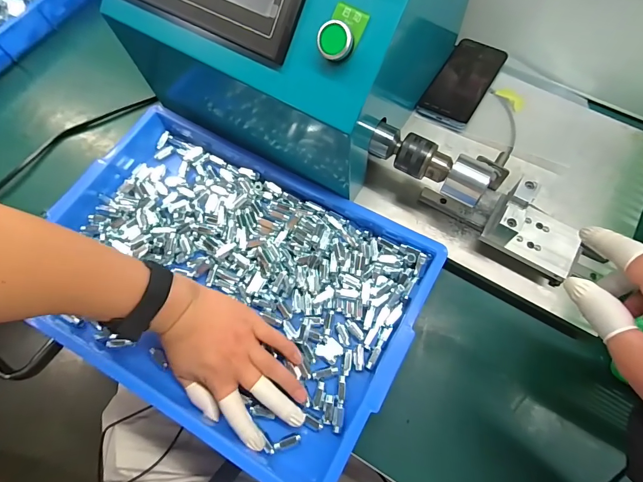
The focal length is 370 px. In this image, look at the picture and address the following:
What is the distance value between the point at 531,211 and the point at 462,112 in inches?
6.18

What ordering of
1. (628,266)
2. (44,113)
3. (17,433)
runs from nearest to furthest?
1. (628,266)
2. (44,113)
3. (17,433)

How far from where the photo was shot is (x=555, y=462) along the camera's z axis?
1.168 ft

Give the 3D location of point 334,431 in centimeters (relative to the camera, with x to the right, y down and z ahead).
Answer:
(1.4, 19.4, 37.5)

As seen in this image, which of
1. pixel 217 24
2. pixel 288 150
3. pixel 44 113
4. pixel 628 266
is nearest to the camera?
pixel 628 266

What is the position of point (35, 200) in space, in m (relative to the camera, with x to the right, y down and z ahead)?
(-0.395, -0.057, 0.543)

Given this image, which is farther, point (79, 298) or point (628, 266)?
point (79, 298)

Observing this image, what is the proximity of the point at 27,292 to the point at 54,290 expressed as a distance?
0.017 m

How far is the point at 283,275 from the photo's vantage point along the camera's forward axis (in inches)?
16.82

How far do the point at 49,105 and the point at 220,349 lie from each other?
51.0 centimetres

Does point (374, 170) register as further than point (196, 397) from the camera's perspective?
Yes

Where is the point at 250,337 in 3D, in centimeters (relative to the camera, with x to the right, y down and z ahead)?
(-7.1, 10.0, 38.4)

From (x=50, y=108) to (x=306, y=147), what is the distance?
16.68 inches

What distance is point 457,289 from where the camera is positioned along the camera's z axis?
16.95 inches

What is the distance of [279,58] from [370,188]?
0.198m

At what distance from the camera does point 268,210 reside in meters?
0.461

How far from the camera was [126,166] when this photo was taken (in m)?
0.507

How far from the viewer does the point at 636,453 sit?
23.3cm

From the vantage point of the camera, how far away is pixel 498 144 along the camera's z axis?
1.531ft

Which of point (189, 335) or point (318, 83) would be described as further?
point (189, 335)

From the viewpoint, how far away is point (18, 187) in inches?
21.04

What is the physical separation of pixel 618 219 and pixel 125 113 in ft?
2.254

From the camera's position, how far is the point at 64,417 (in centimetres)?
116.9
